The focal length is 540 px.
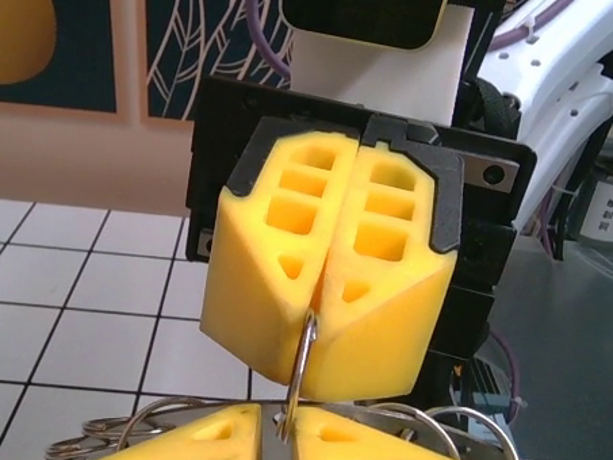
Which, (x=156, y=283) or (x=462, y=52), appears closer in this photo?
(x=462, y=52)

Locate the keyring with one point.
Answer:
(301, 351)

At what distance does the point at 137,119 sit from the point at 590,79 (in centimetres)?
52.9

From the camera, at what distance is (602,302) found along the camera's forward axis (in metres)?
0.69

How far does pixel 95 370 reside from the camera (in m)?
0.49

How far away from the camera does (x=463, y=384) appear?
1.668 feet

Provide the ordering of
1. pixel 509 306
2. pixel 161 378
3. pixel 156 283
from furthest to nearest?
1. pixel 509 306
2. pixel 156 283
3. pixel 161 378

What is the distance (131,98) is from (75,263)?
233 mm

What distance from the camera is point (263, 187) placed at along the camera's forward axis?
0.12 meters

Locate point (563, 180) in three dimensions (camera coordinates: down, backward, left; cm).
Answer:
(-6.3, -70.3, -32.6)

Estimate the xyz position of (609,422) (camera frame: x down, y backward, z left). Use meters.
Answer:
(0.185, -0.529, -0.291)

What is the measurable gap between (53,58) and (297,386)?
2.293 feet

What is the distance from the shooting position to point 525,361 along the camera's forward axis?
1.904 feet

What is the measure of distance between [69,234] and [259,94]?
22.37 inches

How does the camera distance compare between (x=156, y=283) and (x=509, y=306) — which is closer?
(x=156, y=283)

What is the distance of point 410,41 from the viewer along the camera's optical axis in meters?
0.14

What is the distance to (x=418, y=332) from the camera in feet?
0.35

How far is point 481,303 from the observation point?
6.45 inches
